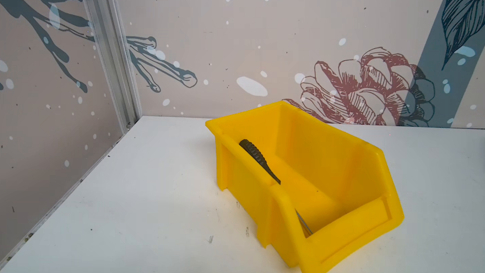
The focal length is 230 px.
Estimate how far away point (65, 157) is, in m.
0.382
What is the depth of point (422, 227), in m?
0.239
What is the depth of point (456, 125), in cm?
42.1
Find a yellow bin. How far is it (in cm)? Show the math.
Position in the image: (332, 172)
Opposite edges: (259, 107), (354, 250)
Size in pixels = sqrt((354 - 259)**2 + (250 - 107)**2) = 172 px
Physical size ~ 18.3 cm
Depth = focal length * physical size / size in pixels = 230 * 18.3 / 172 = 24.5 cm
